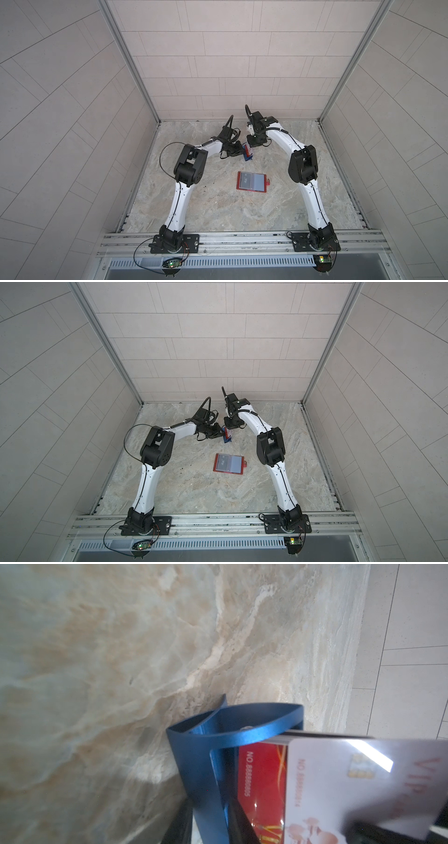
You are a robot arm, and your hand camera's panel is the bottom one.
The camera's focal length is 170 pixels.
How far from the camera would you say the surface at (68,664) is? I'd say 1.9 in.
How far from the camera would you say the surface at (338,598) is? I'd say 10.5 in.
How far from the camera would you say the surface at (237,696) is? I'd say 4.5 in.
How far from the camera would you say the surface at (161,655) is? I'd say 2.8 in.
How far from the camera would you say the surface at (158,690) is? I'd say 2.8 in.
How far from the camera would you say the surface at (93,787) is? I'd say 2.2 in.
